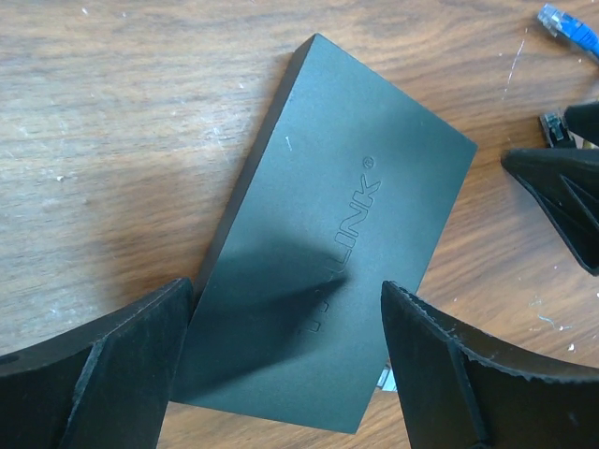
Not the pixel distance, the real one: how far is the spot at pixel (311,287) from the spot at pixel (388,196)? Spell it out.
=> Five centimetres.
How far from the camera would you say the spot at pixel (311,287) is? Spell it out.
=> Sixteen centimetres.
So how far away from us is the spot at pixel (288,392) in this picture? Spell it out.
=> Sixteen centimetres.
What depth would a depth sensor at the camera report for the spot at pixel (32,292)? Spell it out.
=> Fourteen centimetres.
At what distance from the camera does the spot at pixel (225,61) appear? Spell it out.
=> Sixteen centimetres.
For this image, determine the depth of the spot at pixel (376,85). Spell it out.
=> Sixteen centimetres.
